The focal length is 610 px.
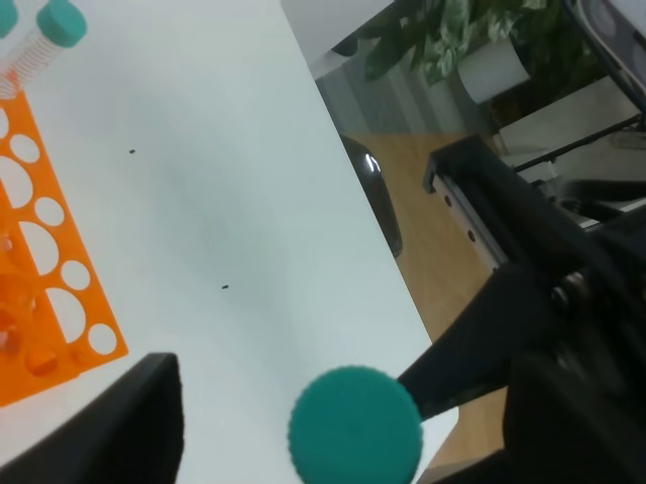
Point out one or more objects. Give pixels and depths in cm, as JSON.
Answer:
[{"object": "teal cap", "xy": [355, 424], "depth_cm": 9.8}]

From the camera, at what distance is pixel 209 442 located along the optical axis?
16.93 inches

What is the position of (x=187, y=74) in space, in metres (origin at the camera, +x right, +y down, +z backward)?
(-0.129, -0.157, -0.561)

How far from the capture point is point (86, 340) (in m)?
0.309

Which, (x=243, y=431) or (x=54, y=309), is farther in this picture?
(x=243, y=431)

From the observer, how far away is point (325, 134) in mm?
731

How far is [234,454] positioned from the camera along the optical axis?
44.4 cm

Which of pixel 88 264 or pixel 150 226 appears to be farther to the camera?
pixel 150 226

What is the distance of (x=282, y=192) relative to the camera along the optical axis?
0.610 meters

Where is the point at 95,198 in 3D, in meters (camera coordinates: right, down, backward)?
(-0.163, -0.033, -0.430)

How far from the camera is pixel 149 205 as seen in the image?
1.531ft

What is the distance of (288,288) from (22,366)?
29.2cm

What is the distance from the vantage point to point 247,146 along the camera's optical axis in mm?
592

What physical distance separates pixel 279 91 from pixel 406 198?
87.60 inches

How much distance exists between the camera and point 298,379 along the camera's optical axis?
1.722 feet

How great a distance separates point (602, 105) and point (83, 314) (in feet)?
14.617

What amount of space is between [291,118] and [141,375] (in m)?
0.593

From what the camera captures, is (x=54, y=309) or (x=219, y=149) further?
(x=219, y=149)
